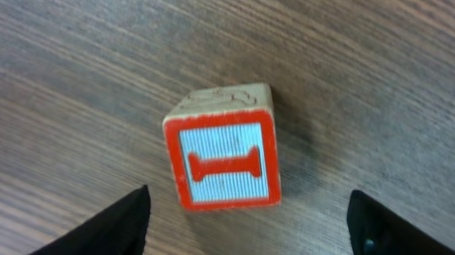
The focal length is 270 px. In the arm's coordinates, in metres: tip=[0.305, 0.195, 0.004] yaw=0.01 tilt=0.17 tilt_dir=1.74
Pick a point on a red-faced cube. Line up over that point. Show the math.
Red-faced cube: at (218, 124)
Where the gripper would land: (249, 181)
Error right in the image: about -0.007 m
Error up in the image: about 0.034 m
Image right, in the arm's axes = (cos(yaw), sin(yaw)) = (cos(0.01), sin(0.01)) = (1.000, 0.010)
Image up, in the arm's axes = (-sin(yaw), cos(yaw)) = (-0.010, 1.000)
Move = error right * image right + error up * image up = -0.007 * (1.000, 0.010) + 0.034 * (-0.010, 1.000) = (-0.007, 0.034) m
New position = tip + move = (0.305, 0.195) + (-0.007, 0.034) = (0.298, 0.229) m
Distance to move = sqrt((-0.007)^2 + 0.034^2) = 0.035 m
Lined up already (within 0.02 m)? 0.035 >= 0.02, so no
